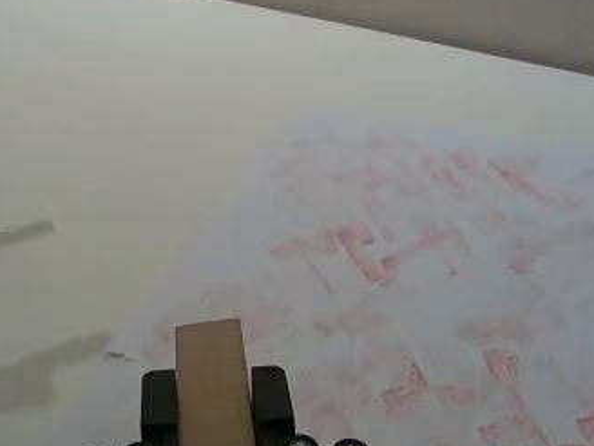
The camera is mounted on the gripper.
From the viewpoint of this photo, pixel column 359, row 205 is 13.3 inches away.
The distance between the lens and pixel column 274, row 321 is 10.8 inches.
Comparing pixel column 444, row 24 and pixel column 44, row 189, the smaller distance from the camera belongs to pixel column 44, row 189.
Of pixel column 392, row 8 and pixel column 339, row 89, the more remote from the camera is pixel column 392, row 8.
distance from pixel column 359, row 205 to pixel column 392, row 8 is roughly 9.0 inches
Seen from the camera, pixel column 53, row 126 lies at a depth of 15.1 inches.
